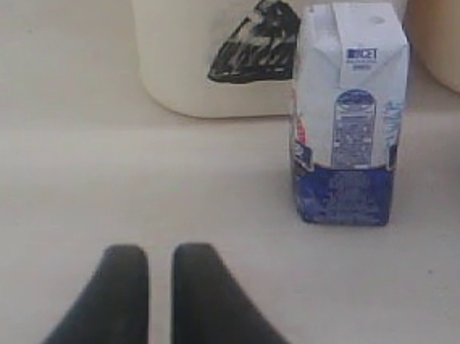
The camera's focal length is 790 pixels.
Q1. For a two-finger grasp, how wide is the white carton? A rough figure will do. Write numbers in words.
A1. Forty-nine millimetres.

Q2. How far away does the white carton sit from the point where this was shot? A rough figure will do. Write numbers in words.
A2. Three hundred forty-five millimetres.

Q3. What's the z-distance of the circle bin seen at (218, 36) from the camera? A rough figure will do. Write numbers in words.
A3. Four hundred forty-six millimetres.

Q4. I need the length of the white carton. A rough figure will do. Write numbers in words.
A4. One hundred nine millimetres.

